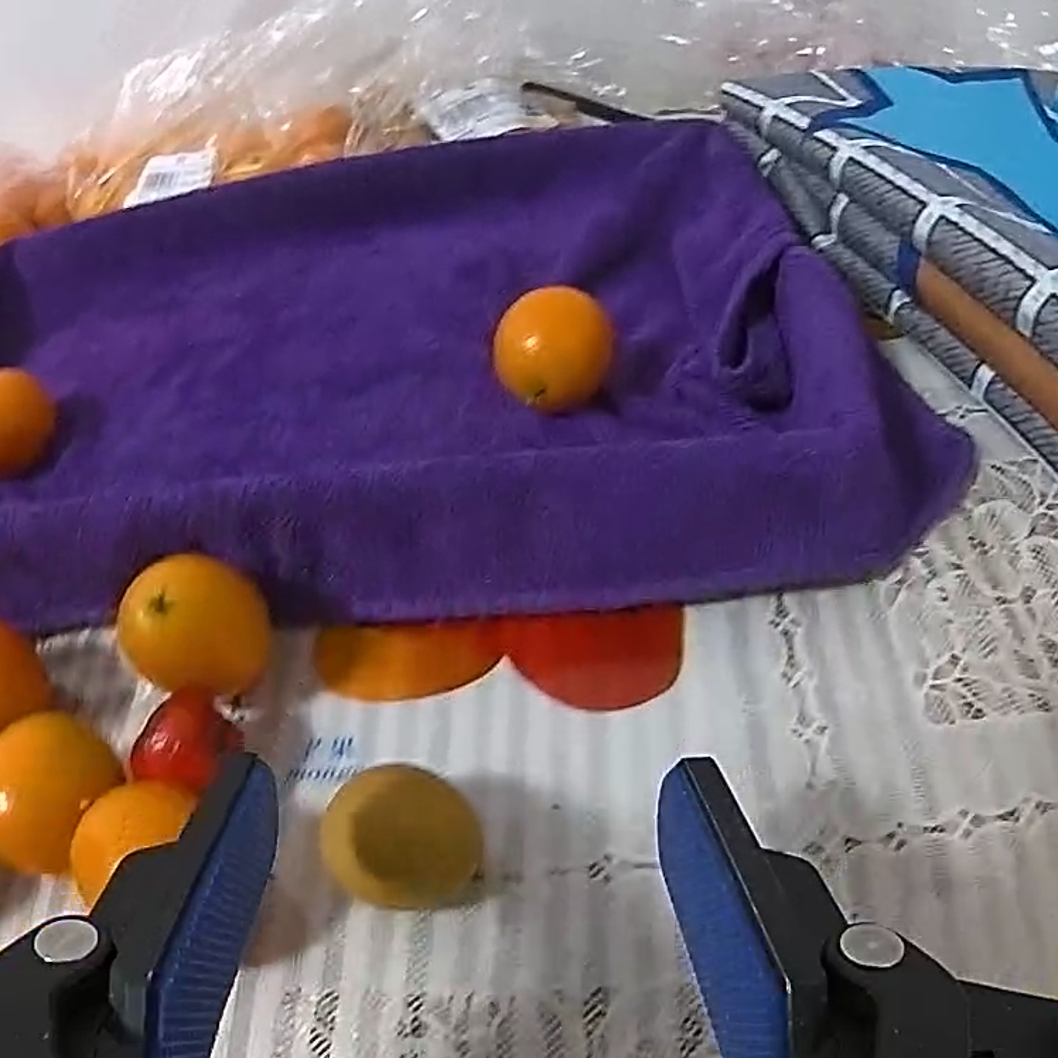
Tap the yellowish fruit near (403, 836) on its right side, camera view. Does the yellowish fruit near (403, 836) end up closer or farther, relative to the small red fruit near (177, 737)? Answer in JSON. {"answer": "closer"}
If the small red fruit near (177, 737) were exchanged with the yellowish fruit near (403, 836), would the small red fruit near (177, 737) have to travel rightward in the camera's view? Answer in JSON. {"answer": "yes"}
